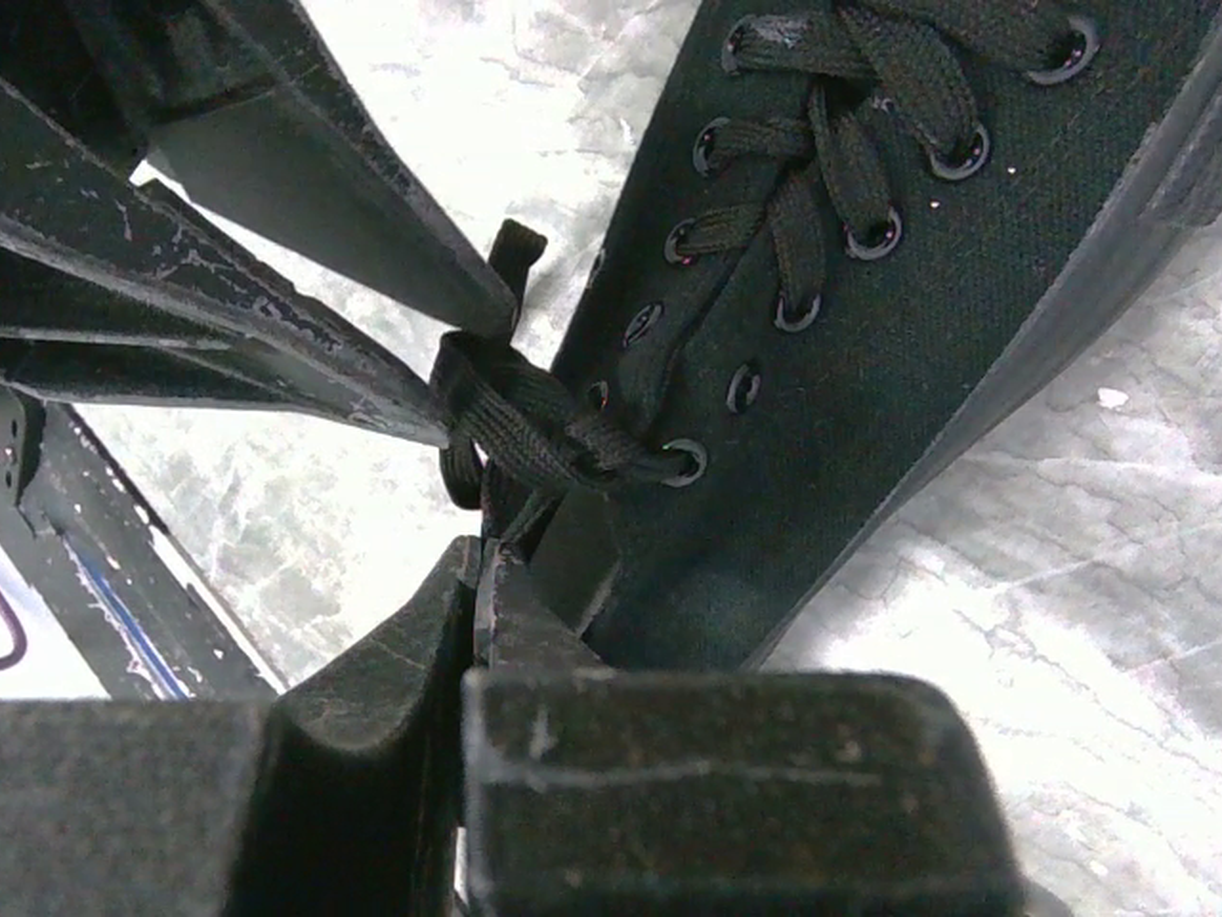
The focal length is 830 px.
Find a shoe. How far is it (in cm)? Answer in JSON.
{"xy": [930, 172], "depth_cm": 12.5}
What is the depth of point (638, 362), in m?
0.136
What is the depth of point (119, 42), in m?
0.125
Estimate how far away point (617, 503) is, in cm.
14.7
